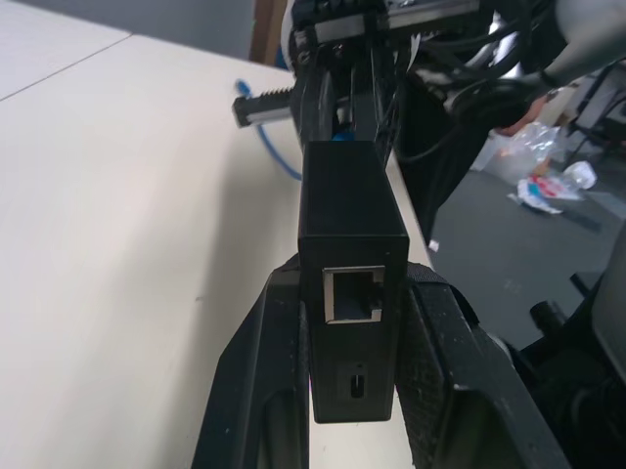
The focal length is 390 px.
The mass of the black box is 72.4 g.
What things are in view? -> A black box with a port, black gripper fingers, a white tabletop, a blue cable, robot parts, plastic bags on the floor
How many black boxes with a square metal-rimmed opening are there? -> One
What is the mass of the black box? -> The mass of the black box is 72.4 g.
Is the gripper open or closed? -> The gripper is closed around a black box.
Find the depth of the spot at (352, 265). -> 7.2 centimetres
